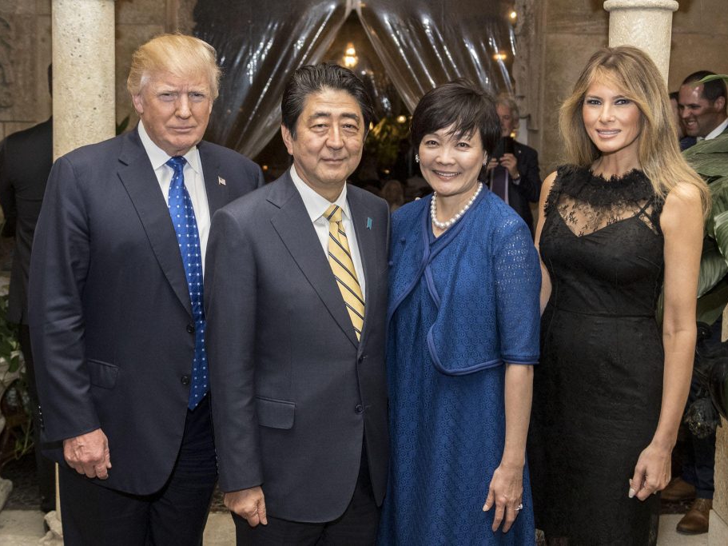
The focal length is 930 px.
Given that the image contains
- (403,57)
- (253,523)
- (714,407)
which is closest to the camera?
(253,523)

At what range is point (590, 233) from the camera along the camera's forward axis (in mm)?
2496

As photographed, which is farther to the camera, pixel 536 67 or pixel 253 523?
pixel 536 67

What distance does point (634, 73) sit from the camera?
2.42 metres

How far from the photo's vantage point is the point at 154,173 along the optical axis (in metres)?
2.49

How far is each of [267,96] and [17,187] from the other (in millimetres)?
2595

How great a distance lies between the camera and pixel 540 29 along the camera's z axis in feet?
22.5

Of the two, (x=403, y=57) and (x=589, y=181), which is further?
(x=403, y=57)

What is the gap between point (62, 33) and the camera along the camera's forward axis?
3598mm

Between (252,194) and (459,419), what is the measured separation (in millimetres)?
769

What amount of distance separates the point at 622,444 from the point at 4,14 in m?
5.44

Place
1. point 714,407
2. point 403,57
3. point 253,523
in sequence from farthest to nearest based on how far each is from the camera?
point 403,57 > point 714,407 > point 253,523

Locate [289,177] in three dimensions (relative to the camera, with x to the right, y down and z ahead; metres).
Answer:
(-0.19, -0.24, 2.33)

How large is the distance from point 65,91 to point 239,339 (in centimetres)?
193

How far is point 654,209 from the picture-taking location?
242cm

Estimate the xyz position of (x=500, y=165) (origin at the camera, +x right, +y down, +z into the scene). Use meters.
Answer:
(0.84, -0.67, 5.77)

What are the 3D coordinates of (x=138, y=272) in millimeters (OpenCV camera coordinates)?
(-581, -2, 2403)

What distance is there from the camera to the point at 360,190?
247 cm

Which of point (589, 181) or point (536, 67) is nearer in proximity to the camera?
point (589, 181)

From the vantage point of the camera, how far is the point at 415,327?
2404 millimetres

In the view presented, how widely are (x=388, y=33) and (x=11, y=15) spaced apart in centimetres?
258

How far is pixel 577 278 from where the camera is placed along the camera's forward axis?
2531mm

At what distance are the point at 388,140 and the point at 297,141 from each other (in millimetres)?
5307
